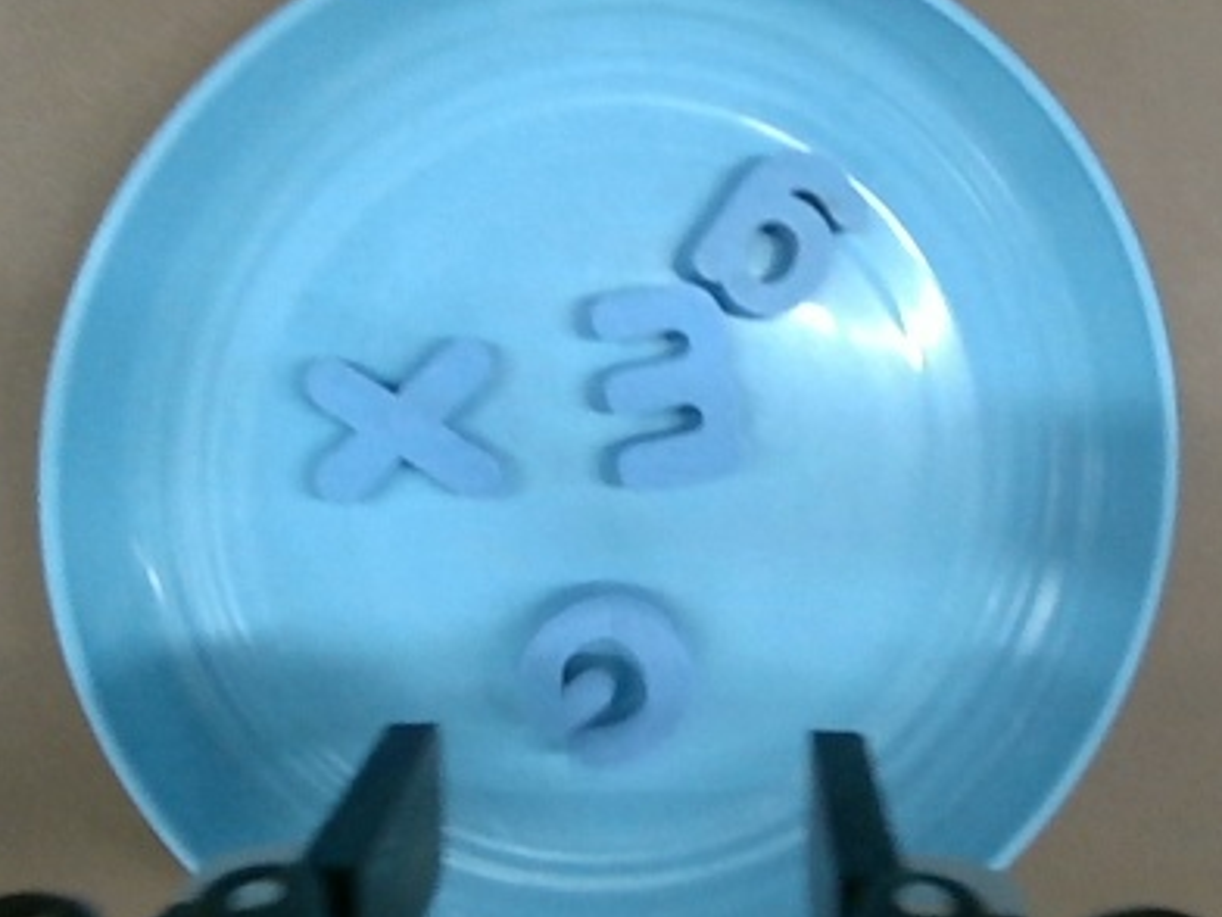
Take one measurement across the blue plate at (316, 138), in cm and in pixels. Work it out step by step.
Physical size ≈ 19.7 cm
Opposite edges: (143, 156), (1083, 770)
Size in pixels = √((1083 - 143)² + (770 - 156)²) = 1123 px
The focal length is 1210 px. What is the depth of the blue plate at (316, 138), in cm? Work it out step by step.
Depth = focal length · physical size / size in pixels = 1210 · 19.7 / 1123 = 21.2 cm
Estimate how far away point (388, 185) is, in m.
0.211
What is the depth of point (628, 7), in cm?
21.1
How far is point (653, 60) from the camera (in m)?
0.217
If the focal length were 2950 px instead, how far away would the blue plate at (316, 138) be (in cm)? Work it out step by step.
Depth = focal length · physical size / size in pixels = 2950 · 19.7 / 1123 = 51.7 cm
